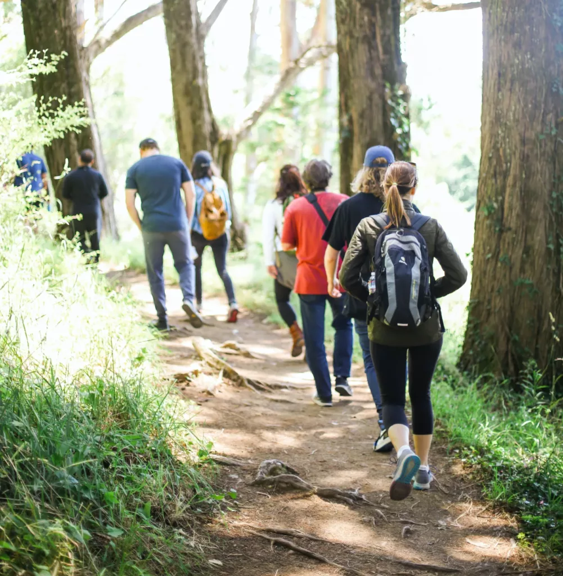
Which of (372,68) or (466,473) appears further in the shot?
(372,68)

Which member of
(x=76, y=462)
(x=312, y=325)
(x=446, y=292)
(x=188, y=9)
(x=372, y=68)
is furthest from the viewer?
(x=188, y=9)

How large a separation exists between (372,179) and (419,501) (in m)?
2.31

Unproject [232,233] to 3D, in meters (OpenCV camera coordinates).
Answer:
(-1.22, -1.36, 17.09)

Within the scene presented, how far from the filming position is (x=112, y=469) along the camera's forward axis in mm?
3564

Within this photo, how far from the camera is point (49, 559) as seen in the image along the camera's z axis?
8.67 feet

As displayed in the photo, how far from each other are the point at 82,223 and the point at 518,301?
7.06m

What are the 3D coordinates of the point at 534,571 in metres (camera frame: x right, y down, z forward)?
(1.25, 1.40, 3.39)

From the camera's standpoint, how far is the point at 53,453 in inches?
126

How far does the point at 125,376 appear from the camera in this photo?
16.0 ft

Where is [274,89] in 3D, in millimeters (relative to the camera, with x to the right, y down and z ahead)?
(-188, -5125, 17703)

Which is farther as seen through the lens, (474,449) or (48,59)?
(48,59)

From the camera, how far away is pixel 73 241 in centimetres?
650

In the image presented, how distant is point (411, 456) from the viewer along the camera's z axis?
3812mm

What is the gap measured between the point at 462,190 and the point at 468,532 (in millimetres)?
34384

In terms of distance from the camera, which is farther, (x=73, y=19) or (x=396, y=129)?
(x=73, y=19)

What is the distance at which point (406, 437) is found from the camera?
161 inches

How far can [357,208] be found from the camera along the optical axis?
5078 mm

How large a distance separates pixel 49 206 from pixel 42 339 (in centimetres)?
361

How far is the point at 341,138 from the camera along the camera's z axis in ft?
29.6

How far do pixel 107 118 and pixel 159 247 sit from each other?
38.4 metres

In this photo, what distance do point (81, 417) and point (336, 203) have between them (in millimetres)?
3386

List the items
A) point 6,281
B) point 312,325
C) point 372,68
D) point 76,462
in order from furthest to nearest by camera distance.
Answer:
point 372,68
point 312,325
point 6,281
point 76,462
